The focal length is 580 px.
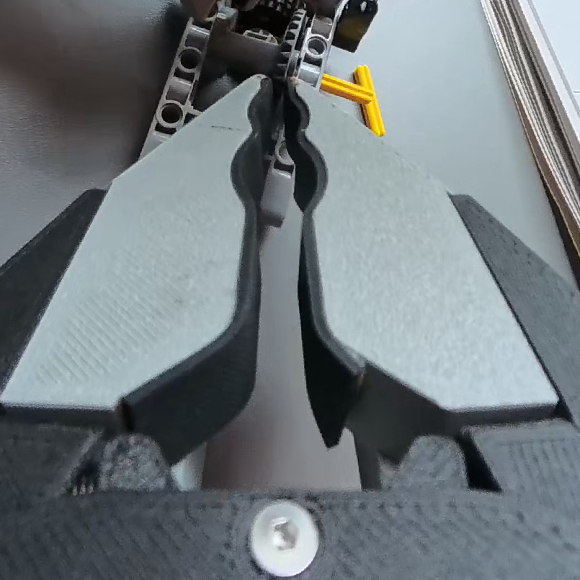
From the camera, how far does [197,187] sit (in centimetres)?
9.5

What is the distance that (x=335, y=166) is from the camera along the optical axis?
3.95 inches

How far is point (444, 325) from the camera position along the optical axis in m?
0.078

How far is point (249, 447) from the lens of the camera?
15.5cm

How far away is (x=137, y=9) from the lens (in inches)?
5.90

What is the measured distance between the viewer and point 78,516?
0.189 ft
